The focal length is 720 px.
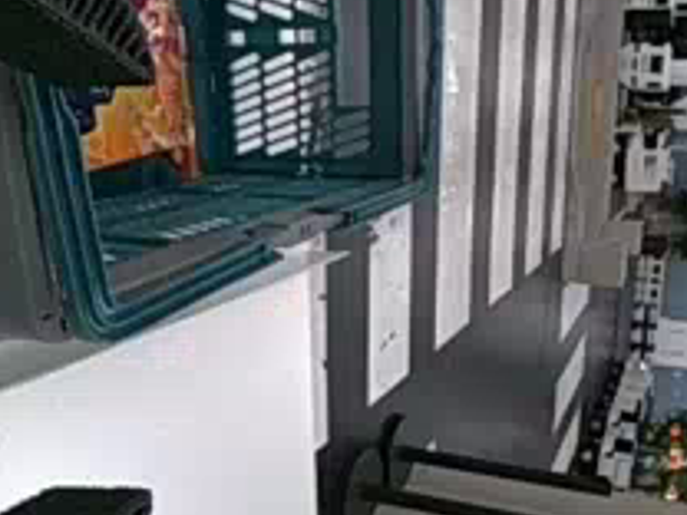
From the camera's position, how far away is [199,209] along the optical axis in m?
0.370

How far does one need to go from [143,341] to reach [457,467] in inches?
102.28

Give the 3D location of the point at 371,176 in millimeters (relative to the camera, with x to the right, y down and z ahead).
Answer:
(20, -53, 471)

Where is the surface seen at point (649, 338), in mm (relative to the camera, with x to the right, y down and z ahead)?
(6146, 1623, 13783)

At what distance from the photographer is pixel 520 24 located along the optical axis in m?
4.261

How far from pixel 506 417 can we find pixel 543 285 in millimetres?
1320

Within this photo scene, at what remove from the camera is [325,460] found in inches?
95.35

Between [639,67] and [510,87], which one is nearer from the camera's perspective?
[510,87]

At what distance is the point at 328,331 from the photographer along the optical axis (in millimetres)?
2356

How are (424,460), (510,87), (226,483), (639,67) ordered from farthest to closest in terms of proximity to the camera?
(639,67)
(510,87)
(424,460)
(226,483)

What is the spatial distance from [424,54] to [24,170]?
0.286 metres

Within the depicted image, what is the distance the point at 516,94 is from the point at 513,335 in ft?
5.431

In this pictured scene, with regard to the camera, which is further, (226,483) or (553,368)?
(553,368)

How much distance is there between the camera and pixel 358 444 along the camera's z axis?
265.4 cm

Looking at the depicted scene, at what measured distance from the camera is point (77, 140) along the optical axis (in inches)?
8.09

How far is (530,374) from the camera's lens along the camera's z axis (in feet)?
18.180

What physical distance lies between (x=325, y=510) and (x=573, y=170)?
4.873 meters

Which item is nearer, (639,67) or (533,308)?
(533,308)

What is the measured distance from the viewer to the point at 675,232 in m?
13.464

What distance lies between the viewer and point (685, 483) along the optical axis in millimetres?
9793

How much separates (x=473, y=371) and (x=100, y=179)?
12.424 ft

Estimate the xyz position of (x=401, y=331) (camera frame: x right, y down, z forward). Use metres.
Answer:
(0.244, 0.307, 2.934)

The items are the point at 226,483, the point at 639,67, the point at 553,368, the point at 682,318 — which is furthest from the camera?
the point at 682,318
